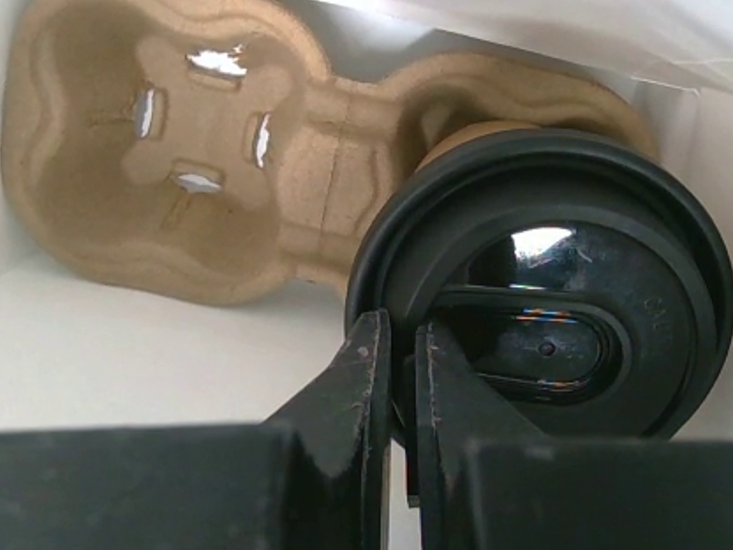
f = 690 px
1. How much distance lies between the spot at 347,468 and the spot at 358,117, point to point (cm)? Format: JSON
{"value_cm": 16.9}
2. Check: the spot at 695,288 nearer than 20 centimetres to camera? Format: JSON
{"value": true}
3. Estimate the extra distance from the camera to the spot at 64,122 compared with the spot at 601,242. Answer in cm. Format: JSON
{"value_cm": 9.9}
